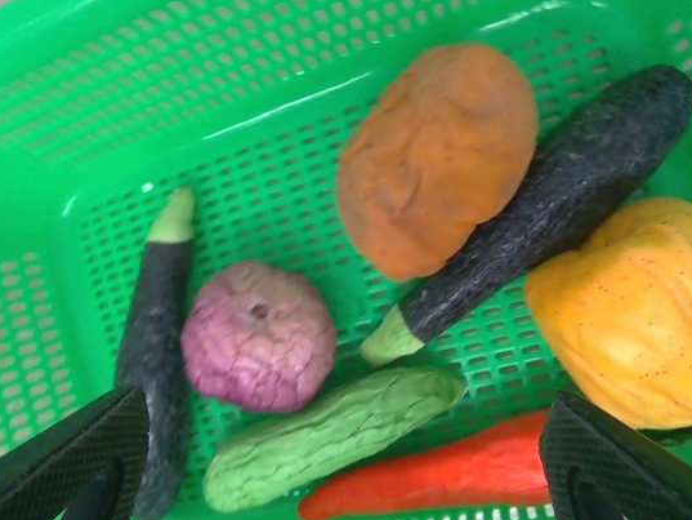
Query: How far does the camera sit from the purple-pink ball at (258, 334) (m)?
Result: 0.199m
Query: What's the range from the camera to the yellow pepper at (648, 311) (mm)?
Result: 151mm
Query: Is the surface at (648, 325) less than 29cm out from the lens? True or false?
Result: true
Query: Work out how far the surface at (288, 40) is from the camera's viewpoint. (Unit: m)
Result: 0.203m
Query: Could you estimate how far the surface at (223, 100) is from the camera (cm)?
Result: 23.2cm
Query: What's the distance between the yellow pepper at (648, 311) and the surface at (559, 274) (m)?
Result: 0.031m
